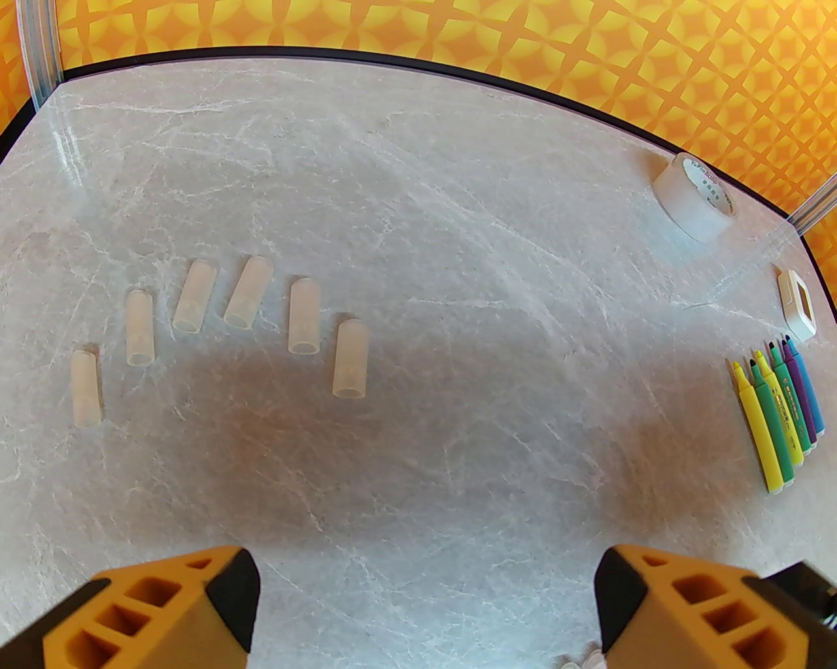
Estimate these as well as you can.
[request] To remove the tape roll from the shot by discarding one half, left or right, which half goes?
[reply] right
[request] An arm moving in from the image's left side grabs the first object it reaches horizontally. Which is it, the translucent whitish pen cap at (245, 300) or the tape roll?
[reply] the translucent whitish pen cap
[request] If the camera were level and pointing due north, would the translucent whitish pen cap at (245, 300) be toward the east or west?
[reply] west
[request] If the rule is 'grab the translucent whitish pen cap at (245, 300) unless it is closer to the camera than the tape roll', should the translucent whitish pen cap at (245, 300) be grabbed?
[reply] no
